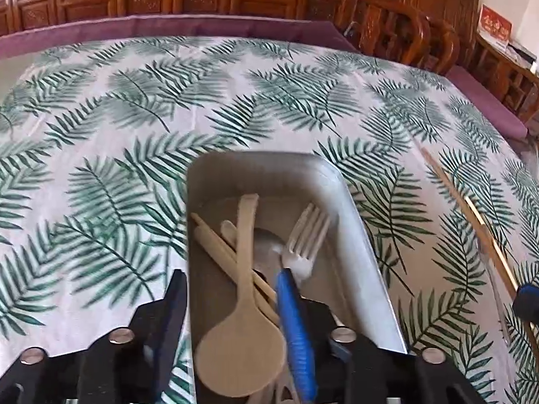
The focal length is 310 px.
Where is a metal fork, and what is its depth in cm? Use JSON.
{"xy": [307, 236], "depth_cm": 23.0}
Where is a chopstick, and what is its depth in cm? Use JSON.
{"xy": [475, 218], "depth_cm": 29.6}
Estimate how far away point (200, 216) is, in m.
0.25
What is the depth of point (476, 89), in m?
0.93
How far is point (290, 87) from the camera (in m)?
0.43
